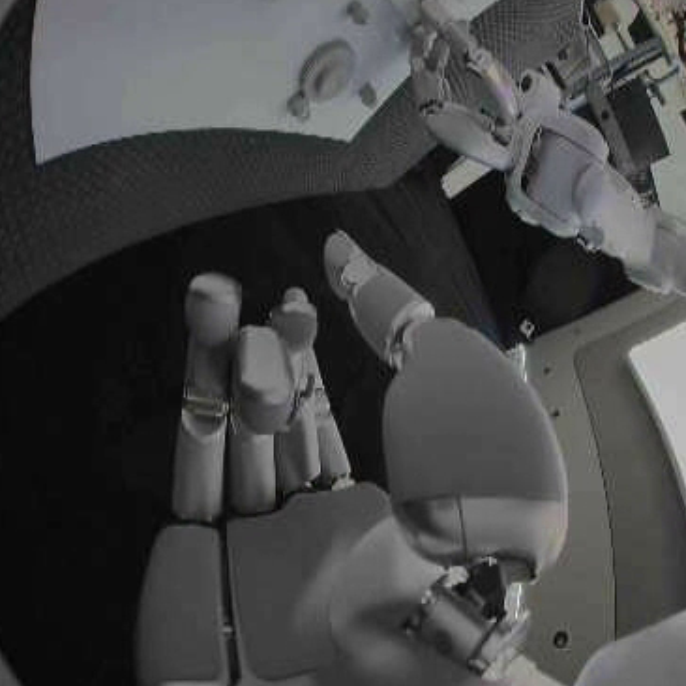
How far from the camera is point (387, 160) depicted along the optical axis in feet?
1.805

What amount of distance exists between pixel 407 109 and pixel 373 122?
0.077m

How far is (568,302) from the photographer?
2.608 meters

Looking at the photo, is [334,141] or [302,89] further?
[334,141]

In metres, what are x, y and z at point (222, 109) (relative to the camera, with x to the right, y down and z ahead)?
(-0.107, -0.161, 0.169)

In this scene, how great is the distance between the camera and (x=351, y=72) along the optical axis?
199mm

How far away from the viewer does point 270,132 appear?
0.791ft

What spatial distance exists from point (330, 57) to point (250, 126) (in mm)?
96

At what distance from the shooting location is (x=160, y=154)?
162mm

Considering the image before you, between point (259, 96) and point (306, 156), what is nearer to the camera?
point (259, 96)

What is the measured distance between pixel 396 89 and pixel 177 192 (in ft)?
1.022

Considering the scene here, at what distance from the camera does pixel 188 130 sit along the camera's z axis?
0.164 metres

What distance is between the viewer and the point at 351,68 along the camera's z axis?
0.639ft

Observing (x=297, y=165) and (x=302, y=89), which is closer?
(x=302, y=89)

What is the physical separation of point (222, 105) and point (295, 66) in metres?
0.071

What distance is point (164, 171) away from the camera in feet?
0.593

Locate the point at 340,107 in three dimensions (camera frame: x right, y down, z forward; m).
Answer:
(-0.006, -0.238, 0.267)
